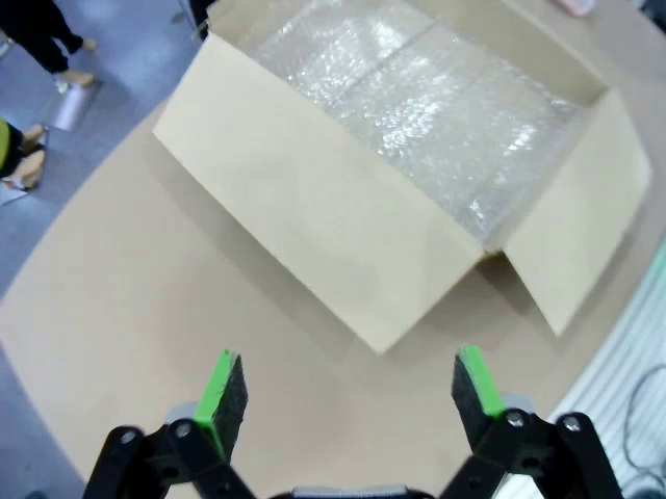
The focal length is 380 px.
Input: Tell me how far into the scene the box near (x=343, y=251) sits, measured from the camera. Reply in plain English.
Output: Approximately 31.5 cm.
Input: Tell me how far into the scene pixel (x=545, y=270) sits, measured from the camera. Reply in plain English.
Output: Approximately 28.1 cm.
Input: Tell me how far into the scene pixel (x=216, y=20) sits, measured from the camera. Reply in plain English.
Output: Approximately 33.3 cm.
